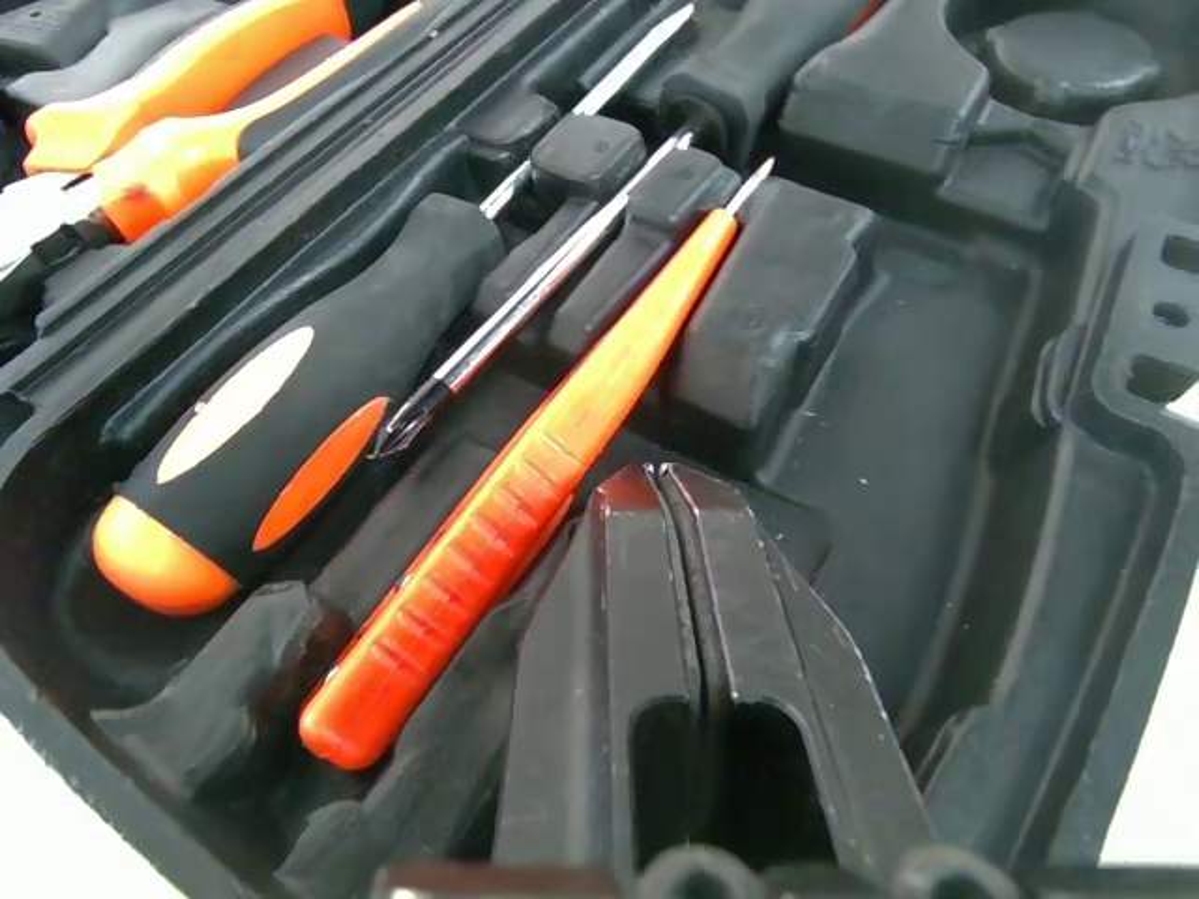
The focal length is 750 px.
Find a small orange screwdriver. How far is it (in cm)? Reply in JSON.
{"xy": [525, 489], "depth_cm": 10.0}
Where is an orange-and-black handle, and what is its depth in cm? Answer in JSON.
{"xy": [246, 450], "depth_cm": 10.6}
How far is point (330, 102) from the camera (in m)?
0.14
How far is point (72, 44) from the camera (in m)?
0.16
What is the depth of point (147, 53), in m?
0.17
